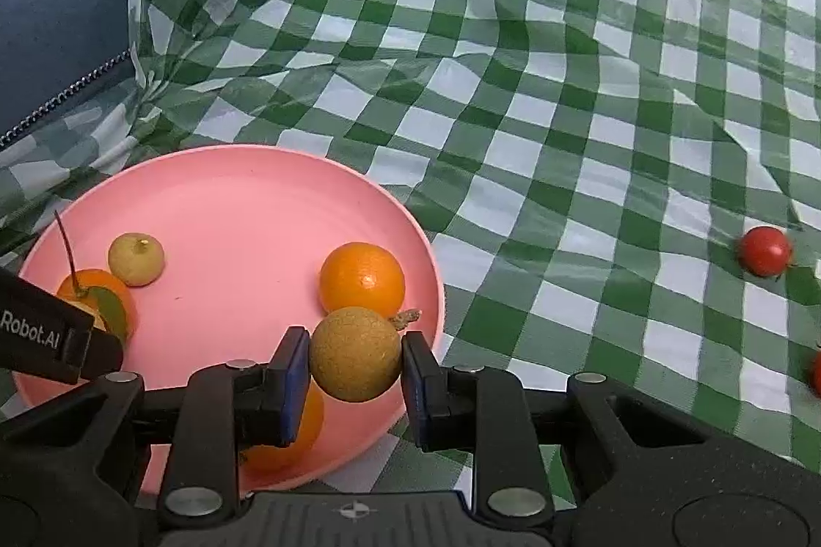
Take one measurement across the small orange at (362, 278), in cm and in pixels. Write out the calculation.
True size ≈ 3.7 cm
Edge pixels: (319, 275), (404, 282)
Size in the image = sqrt((404 - 319)^2 + (282 - 275)^2) = 85 px
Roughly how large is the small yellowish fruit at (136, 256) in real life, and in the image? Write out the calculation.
True size ≈ 2.6 cm
Edge pixels: (136, 232), (136, 286)
Size in the image = 286 - 232 = 54 px
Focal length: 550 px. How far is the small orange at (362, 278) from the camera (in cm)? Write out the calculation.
Distance = focal length * true size / size in the image = 550 * 3.7 / 85 = 23.9 cm
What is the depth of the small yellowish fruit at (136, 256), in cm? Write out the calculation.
Distance = focal length * true size / size in the image = 550 * 2.6 / 54 = 26.5 cm
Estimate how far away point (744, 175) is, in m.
0.313
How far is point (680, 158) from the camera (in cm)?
33.5
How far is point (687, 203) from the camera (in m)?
0.308
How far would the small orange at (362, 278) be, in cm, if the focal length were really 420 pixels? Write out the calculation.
Distance = focal length * true size / size in the image = 420 * 3.7 / 85 = 18.3 cm
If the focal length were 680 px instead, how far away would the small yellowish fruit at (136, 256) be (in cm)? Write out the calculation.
Distance = focal length * true size / size in the image = 680 * 2.6 / 54 = 32.7 cm
